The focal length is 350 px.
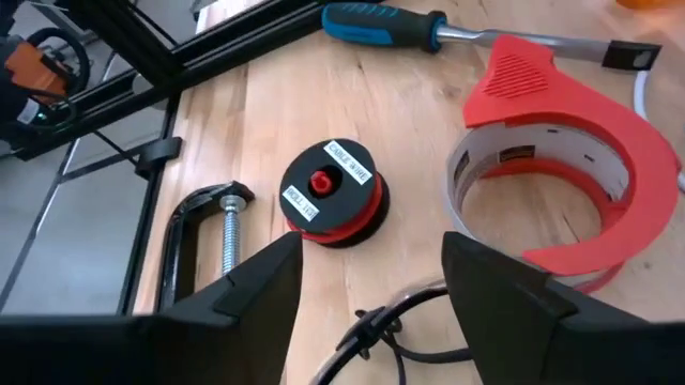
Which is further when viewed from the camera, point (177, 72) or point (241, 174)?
point (177, 72)

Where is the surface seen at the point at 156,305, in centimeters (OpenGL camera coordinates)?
(-13.7, -8.5, -25.6)

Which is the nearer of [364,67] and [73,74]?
[364,67]

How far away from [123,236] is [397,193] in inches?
66.62

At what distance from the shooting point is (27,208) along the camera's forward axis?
2044 mm

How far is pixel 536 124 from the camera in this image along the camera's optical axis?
0.567 ft

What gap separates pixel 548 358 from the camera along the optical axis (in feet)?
0.204

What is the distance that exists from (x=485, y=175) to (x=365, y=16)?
0.588 feet

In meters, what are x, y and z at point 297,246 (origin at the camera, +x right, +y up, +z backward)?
(-0.012, -0.015, -0.093)

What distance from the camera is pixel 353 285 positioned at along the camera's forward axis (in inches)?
8.65

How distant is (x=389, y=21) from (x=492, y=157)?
0.157 meters

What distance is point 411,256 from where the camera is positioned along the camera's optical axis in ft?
0.703

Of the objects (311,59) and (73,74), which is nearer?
(311,59)

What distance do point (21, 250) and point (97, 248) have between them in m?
0.627

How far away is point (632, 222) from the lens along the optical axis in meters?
0.129

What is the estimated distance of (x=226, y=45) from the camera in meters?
0.401

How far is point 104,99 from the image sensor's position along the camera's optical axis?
0.473 meters

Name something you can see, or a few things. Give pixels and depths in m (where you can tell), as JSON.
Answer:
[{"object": "thin black cord", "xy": [394, 324]}, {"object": "white roll", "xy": [557, 182], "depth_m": 0.202}]
